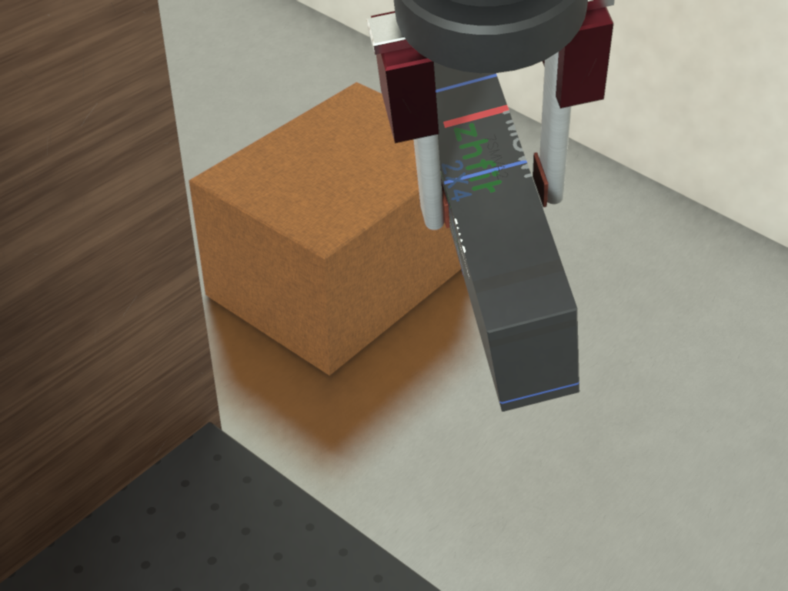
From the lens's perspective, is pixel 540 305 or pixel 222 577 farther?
pixel 222 577

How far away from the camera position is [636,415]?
7.020 ft

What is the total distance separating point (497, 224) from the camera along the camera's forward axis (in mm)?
482

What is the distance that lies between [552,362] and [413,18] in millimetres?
184

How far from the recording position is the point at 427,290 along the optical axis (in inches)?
93.80

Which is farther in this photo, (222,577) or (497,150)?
(222,577)

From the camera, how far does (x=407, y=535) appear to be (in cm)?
191.6

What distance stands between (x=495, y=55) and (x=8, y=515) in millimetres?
525

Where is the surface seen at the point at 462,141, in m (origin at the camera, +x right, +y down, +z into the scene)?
(0.034, -0.076, 0.510)

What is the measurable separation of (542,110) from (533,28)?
10.7 cm

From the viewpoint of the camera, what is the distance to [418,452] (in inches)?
81.10

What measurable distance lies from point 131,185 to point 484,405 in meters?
1.549

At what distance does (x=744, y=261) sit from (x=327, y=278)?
1.092 meters

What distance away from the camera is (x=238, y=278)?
7.373 ft

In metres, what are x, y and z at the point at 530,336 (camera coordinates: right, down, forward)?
(0.061, 0.018, 0.465)

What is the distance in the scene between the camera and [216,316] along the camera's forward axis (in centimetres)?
234.1

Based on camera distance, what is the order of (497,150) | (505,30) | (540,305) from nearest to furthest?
(505,30) < (540,305) < (497,150)

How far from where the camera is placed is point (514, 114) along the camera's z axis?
9.781 ft

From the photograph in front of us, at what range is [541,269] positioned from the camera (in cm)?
46.5

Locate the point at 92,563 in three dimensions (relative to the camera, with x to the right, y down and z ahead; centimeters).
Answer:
(-22.3, 19.9, 76.9)

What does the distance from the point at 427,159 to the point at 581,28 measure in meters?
0.094

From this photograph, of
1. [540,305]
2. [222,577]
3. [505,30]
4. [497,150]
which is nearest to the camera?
[505,30]
